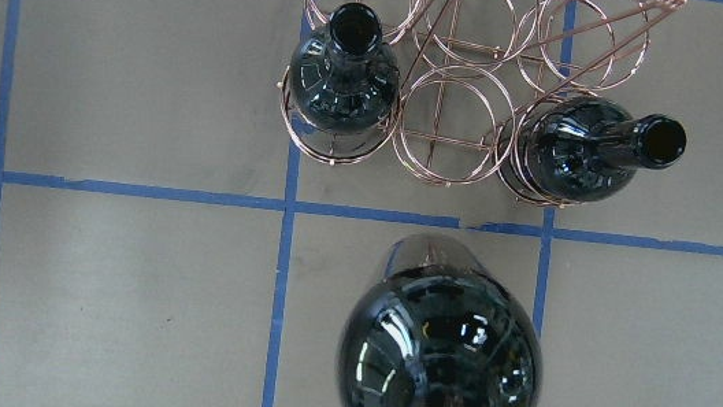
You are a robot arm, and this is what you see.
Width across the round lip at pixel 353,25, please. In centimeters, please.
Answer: 2.5 centimeters
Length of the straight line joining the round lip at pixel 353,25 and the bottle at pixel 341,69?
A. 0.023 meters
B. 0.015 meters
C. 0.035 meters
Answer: C.
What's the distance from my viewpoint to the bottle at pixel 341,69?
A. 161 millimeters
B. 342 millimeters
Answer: B.
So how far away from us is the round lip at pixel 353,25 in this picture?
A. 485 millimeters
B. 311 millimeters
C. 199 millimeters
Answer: B.
